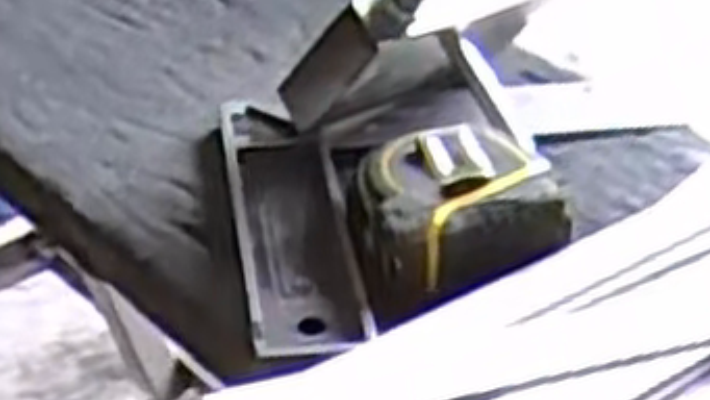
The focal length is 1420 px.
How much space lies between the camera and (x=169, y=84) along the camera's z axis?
2.286ft

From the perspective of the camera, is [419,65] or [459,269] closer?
[459,269]

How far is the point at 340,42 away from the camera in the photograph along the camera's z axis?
1.952 ft

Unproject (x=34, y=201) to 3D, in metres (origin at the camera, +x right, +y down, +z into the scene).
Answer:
(-0.147, 0.000, 0.649)

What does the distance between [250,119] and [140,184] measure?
58 mm

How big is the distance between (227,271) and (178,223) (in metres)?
0.057

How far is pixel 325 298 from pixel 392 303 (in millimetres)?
26

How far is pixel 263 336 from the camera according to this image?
0.523m

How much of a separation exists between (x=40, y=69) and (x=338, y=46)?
18.1 cm

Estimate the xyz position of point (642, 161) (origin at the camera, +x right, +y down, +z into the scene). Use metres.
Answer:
(0.126, -0.017, 0.630)

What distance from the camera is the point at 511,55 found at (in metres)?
0.692

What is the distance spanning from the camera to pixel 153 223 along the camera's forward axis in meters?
0.611

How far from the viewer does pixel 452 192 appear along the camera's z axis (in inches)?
21.71

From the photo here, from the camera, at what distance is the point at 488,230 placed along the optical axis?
0.544 metres

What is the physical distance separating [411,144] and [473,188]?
3.7 centimetres

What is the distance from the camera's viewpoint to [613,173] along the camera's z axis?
0.628 m

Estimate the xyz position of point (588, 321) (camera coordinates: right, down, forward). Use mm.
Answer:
(87, 46, 535)

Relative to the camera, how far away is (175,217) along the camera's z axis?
612 mm

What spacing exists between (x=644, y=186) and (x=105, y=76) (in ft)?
0.879
